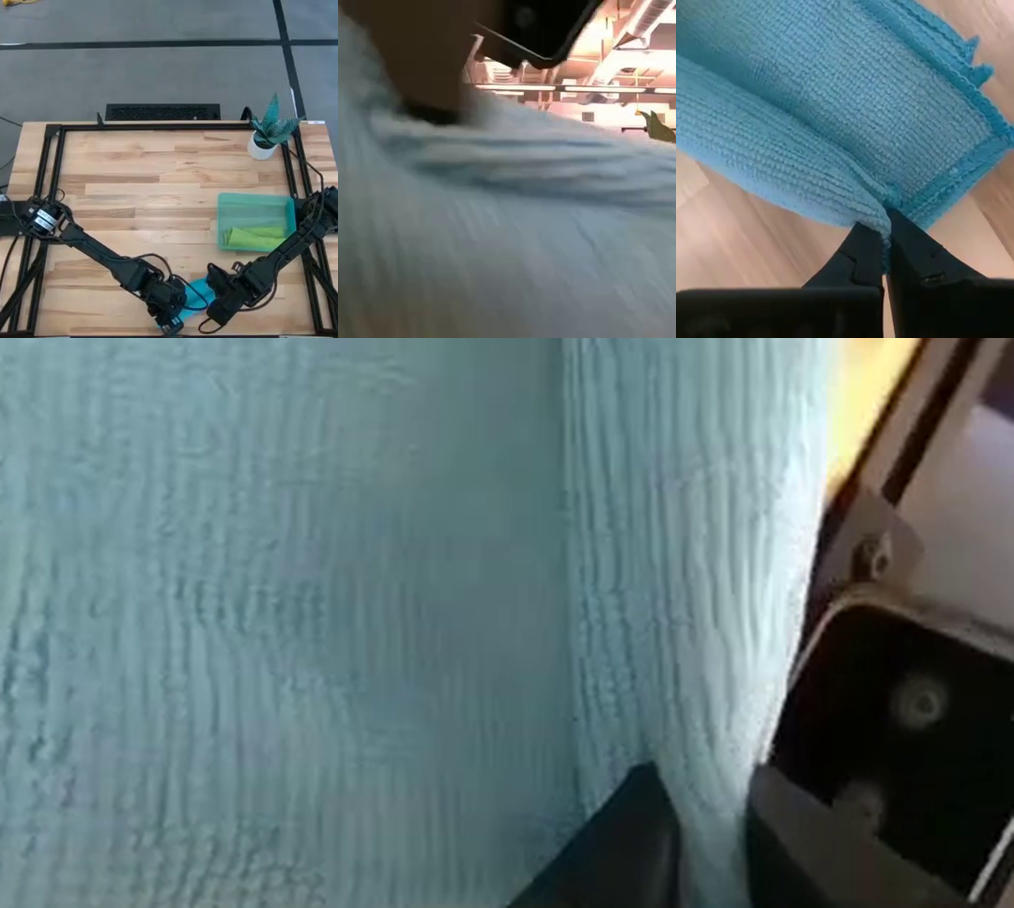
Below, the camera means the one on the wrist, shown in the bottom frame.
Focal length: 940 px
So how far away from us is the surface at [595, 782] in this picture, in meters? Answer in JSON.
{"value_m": 0.106}
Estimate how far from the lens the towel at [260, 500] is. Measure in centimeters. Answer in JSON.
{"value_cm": 10.9}
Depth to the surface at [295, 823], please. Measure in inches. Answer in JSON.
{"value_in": 4.2}
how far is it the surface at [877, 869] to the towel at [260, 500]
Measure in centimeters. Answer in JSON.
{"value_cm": 7.6}
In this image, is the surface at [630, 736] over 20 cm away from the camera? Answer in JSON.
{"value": false}
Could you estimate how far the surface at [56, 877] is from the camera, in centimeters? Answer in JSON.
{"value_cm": 10.1}
